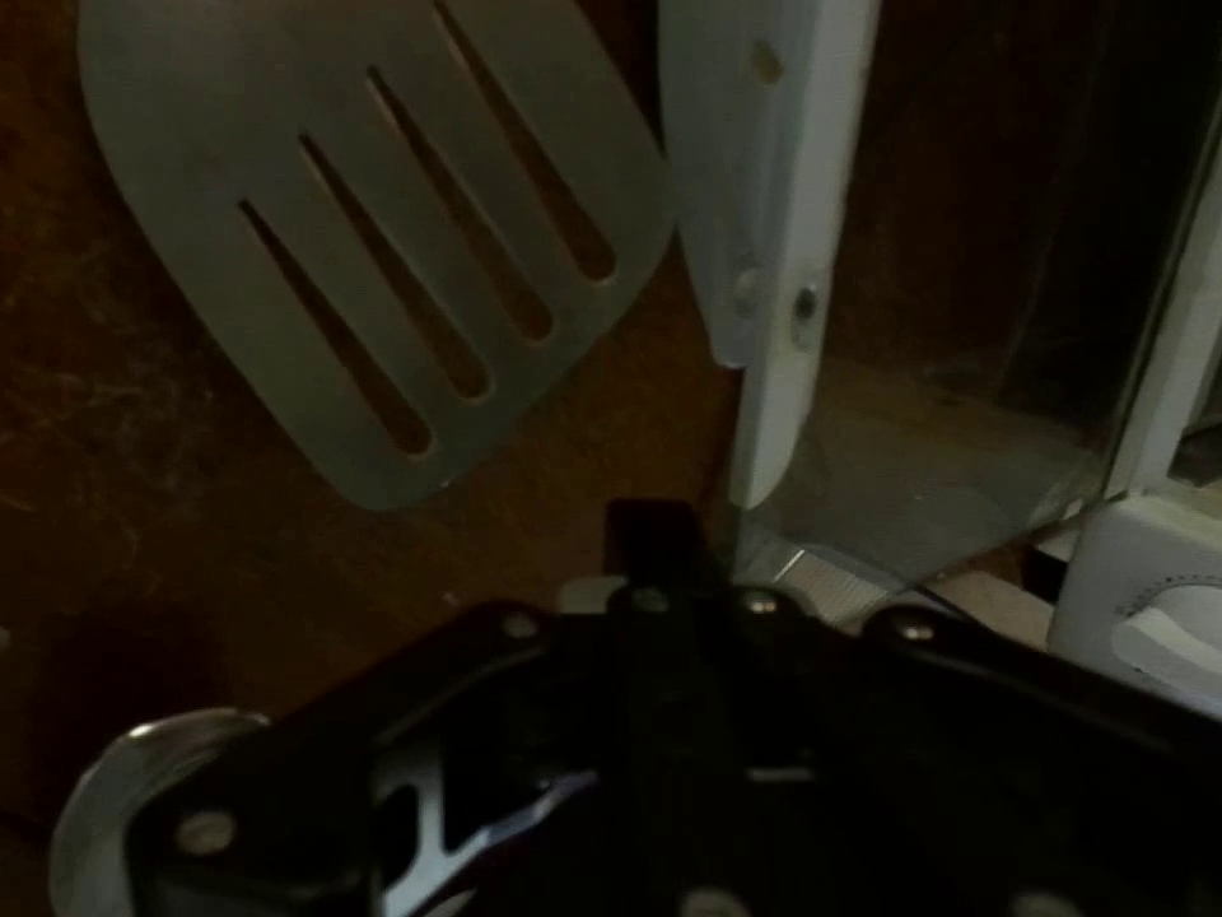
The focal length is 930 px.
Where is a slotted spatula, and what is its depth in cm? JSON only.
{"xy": [256, 97], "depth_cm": 13.0}
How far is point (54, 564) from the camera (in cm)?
15.0
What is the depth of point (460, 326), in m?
0.14
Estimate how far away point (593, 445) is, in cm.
20.2
